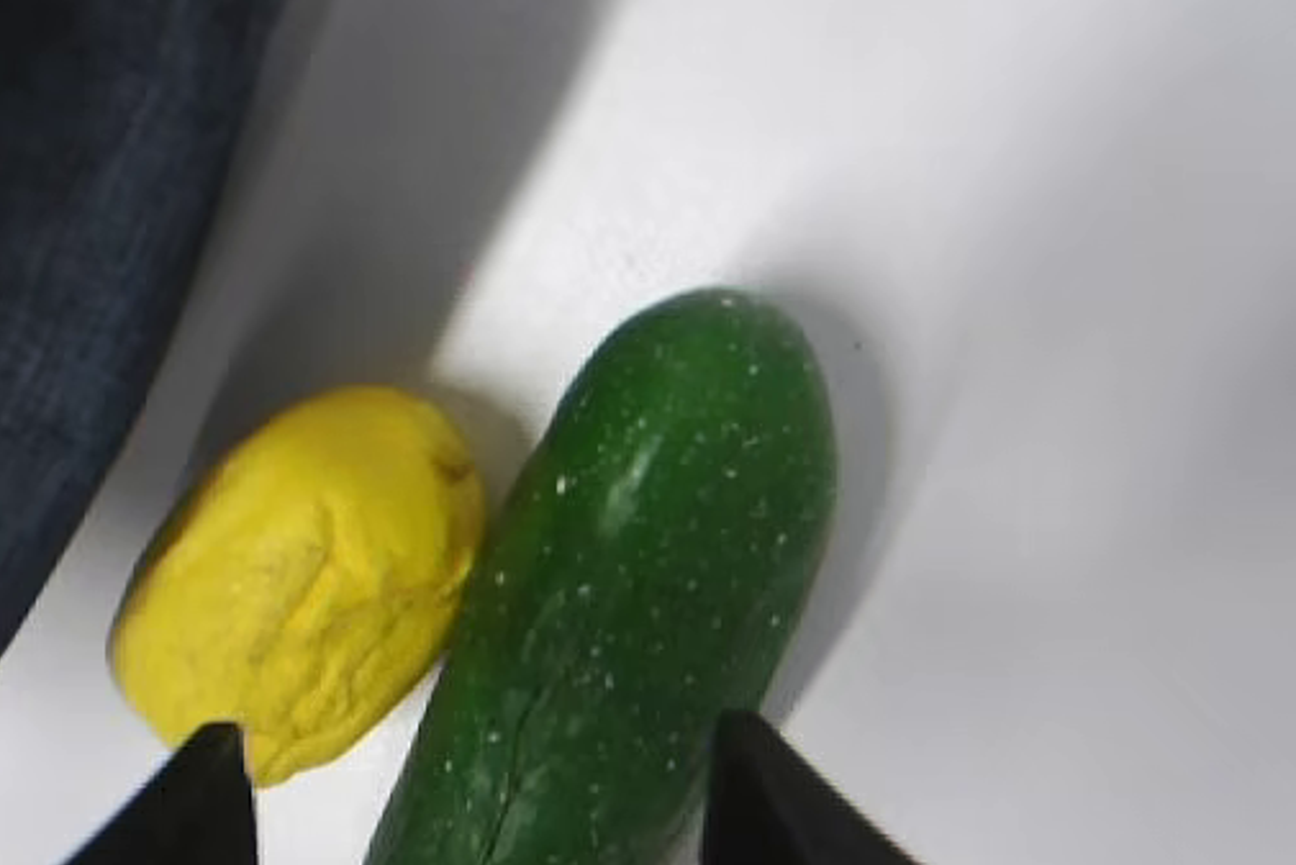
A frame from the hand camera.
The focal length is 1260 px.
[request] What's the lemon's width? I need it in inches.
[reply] 1.8 in
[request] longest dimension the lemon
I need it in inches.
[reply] 2.7 in
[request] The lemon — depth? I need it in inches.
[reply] 7.3 in
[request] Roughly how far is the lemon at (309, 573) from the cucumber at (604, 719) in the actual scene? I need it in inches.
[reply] 1.9 in
